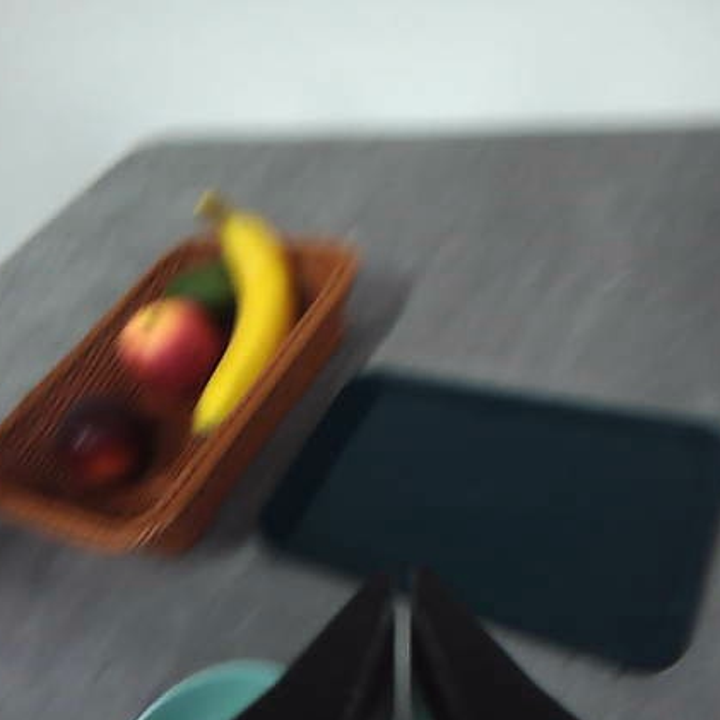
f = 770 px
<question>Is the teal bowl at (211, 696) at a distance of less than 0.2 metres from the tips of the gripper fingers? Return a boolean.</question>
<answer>False</answer>
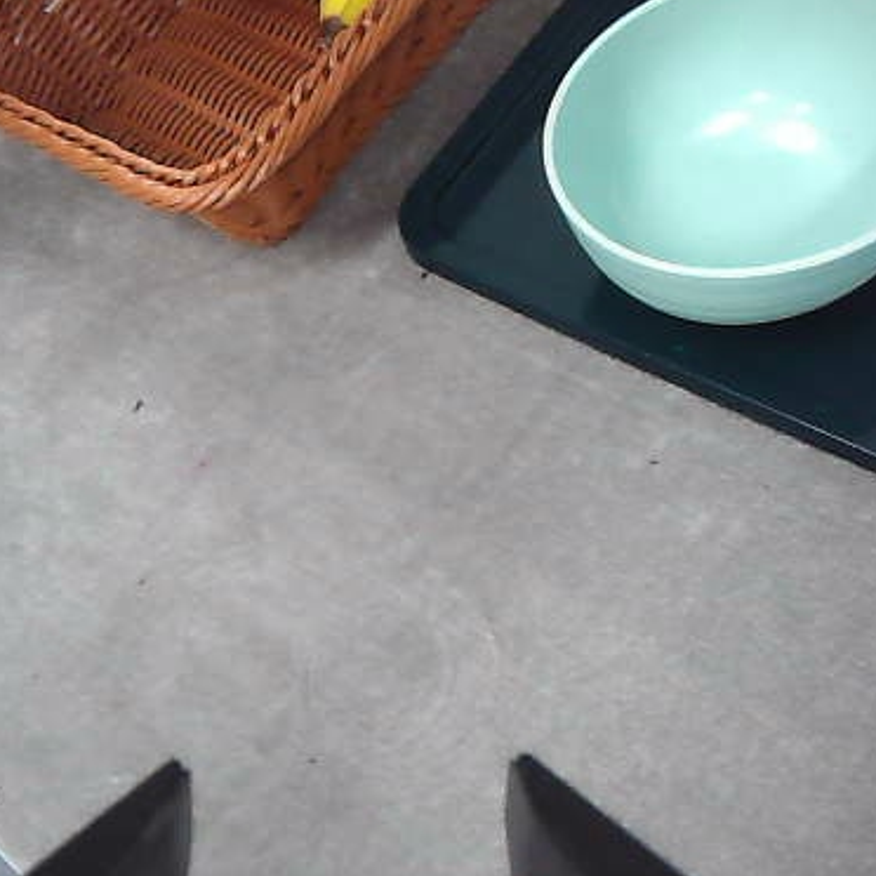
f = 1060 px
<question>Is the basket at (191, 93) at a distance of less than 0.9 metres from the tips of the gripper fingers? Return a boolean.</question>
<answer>True</answer>
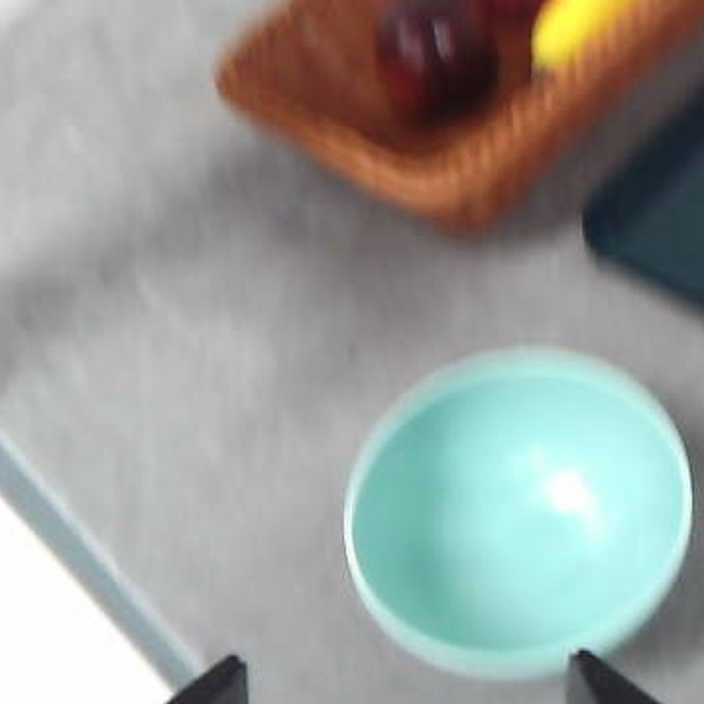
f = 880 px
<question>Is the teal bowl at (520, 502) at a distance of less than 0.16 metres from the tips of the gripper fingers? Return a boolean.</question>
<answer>False</answer>
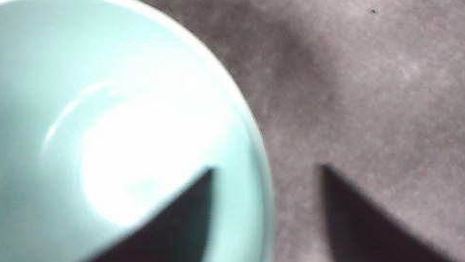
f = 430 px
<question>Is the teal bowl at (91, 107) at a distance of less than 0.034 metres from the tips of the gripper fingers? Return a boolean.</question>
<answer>False</answer>
